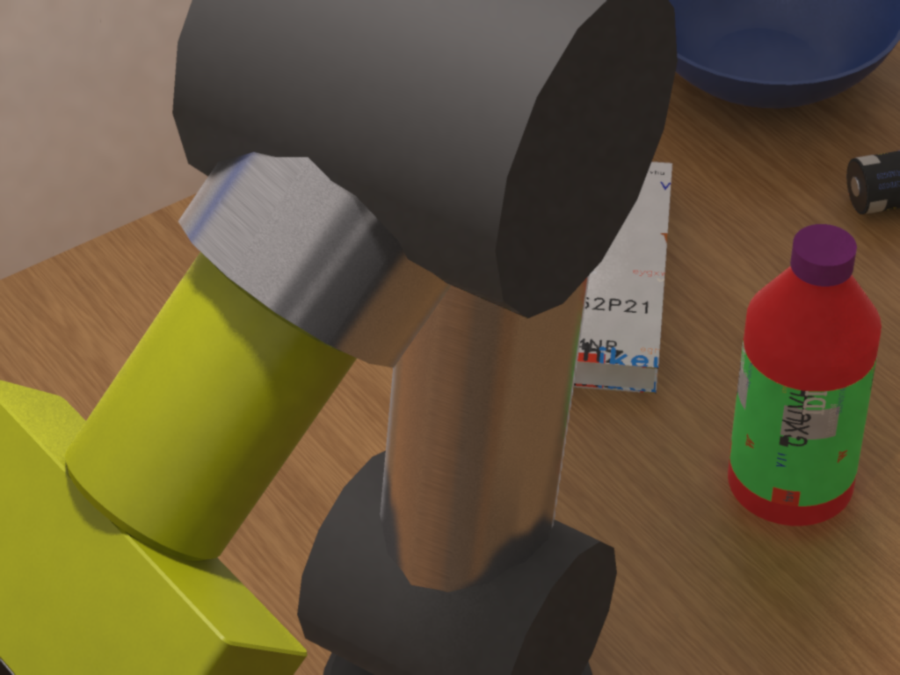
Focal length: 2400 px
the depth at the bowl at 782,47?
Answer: 151 centimetres
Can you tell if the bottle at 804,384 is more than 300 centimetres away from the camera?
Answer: no
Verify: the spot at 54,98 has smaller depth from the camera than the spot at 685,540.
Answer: no
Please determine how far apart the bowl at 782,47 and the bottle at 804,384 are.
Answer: 41 centimetres
